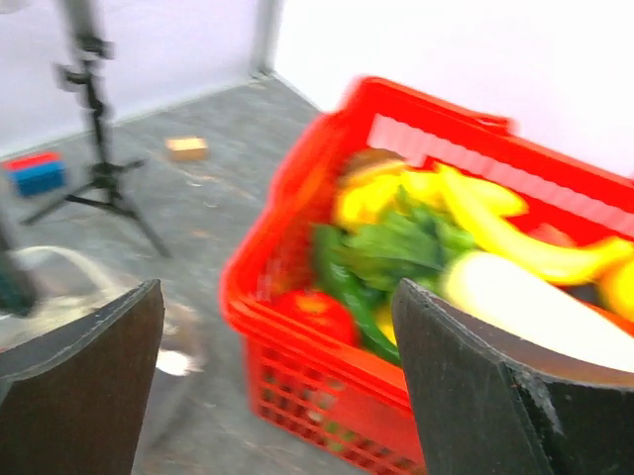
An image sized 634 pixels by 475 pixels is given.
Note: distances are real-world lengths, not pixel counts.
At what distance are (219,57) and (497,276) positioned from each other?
71.9 centimetres

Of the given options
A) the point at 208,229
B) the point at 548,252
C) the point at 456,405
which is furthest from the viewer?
the point at 208,229

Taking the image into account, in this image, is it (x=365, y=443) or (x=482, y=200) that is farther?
(x=482, y=200)

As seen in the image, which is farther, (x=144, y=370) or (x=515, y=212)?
(x=515, y=212)

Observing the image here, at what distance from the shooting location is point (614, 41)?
51.4 cm

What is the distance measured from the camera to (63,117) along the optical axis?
68.5 cm

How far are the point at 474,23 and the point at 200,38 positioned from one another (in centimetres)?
47.0

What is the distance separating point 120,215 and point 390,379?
456 millimetres

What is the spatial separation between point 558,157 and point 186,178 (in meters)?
0.469

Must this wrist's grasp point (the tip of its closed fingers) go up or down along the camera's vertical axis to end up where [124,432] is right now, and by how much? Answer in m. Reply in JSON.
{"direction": "down", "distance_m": 0.033}

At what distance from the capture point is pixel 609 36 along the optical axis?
51.5 centimetres

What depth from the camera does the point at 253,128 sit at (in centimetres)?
74.3

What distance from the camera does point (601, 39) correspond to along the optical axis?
1.709 ft

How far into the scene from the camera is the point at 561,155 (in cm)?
43.5

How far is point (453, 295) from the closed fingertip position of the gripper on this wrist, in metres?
0.221

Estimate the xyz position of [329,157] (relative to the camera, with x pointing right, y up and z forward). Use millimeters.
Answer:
(10, 68, 366)

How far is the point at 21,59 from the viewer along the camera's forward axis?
583mm

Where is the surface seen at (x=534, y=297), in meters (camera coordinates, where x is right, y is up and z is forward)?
(0.159, -0.044, 0.328)

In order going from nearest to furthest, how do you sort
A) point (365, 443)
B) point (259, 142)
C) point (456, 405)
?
point (456, 405), point (365, 443), point (259, 142)

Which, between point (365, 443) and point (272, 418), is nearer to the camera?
point (365, 443)

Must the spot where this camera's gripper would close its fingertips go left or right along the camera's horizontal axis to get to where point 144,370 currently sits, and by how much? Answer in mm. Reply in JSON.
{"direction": "left", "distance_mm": 37}

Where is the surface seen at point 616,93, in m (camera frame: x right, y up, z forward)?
(0.352, 0.170, 0.533)

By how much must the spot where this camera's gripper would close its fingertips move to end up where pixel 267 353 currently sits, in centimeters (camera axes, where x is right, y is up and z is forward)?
(-1.9, -6.1, 13.7)

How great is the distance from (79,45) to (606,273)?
1.899 ft

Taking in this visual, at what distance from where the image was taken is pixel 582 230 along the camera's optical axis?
463 millimetres

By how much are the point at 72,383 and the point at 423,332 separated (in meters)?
0.085

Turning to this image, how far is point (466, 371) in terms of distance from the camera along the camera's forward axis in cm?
9.2
